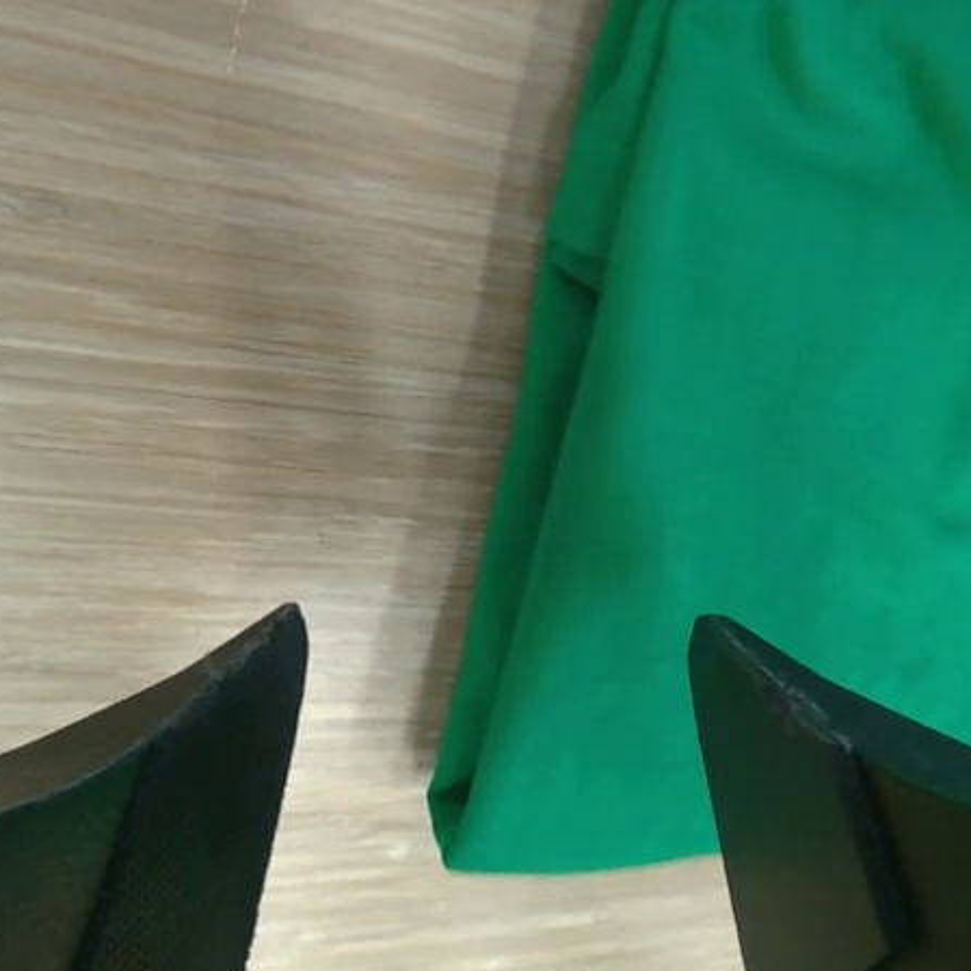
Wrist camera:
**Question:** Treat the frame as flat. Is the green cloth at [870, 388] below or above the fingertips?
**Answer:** The green cloth at [870, 388] appears above the fingertips in the frame.

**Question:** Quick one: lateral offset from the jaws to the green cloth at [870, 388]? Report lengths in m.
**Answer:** That's 0.079 meters to the right.

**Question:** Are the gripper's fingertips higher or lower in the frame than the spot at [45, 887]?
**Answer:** The gripper's fingertips are higher in the frame.

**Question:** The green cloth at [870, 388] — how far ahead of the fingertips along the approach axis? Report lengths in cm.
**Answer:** I'd say 5.8 centimeters.

